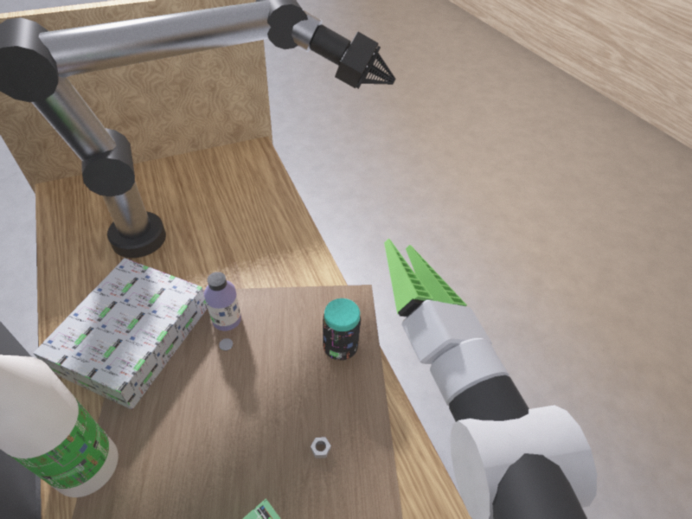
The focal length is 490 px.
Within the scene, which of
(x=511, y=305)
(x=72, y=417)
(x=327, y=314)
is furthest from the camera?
(x=511, y=305)

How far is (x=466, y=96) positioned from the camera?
2648mm

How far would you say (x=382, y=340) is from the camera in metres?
1.61

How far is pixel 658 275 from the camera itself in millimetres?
1850

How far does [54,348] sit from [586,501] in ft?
2.45

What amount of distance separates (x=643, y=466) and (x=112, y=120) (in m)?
1.65

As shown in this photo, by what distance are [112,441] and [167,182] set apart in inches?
23.76

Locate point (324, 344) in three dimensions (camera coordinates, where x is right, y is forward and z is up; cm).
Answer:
(-3.6, 81.7, -14.3)

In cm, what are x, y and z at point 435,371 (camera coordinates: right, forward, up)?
(8.9, 48.3, -11.1)

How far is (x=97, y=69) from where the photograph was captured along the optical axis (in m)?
0.74

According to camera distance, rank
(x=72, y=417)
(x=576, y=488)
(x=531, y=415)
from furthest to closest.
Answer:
1. (x=72, y=417)
2. (x=531, y=415)
3. (x=576, y=488)

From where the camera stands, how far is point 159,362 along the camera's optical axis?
2.599ft

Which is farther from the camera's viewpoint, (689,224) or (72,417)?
(689,224)

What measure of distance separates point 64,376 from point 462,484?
0.65 metres

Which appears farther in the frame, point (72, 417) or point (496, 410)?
point (72, 417)

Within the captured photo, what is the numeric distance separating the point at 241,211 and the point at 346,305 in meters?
0.41

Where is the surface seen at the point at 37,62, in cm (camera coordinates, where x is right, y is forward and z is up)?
(-41.8, 66.0, 26.7)

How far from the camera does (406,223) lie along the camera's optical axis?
198.2cm

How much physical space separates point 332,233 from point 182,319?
3.765 feet

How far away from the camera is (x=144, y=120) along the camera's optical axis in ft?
3.58

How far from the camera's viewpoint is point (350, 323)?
756 millimetres

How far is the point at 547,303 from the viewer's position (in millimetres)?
1743

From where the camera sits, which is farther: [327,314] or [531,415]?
[327,314]
